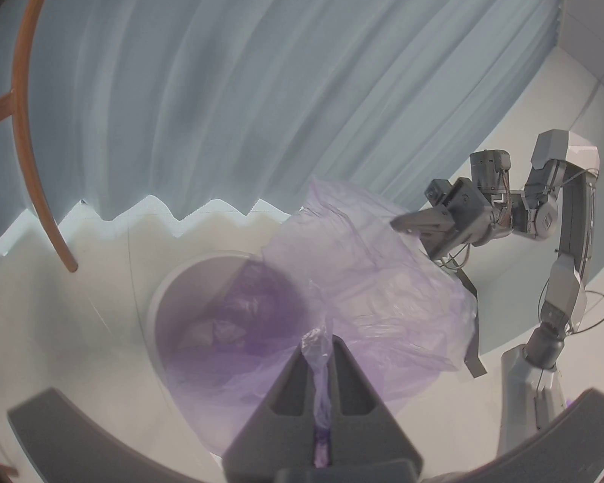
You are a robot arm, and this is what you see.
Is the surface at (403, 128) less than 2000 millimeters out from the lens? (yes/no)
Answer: Yes
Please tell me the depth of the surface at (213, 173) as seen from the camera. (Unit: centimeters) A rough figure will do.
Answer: Around 52 centimeters
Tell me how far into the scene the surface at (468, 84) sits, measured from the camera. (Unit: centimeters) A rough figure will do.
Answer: Around 58 centimeters
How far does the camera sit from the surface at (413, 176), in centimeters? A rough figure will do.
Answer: Around 111 centimeters
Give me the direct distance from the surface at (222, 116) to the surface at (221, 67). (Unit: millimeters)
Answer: Around 113 millimeters
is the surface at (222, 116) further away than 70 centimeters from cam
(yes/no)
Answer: No
